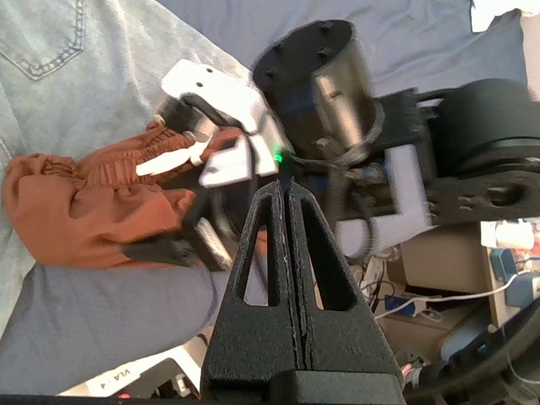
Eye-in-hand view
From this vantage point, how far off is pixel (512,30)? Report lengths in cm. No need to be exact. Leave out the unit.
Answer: 134
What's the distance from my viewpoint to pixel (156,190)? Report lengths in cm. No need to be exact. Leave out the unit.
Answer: 35
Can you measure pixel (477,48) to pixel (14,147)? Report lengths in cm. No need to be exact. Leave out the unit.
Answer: 127
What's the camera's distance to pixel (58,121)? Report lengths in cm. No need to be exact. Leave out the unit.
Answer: 39
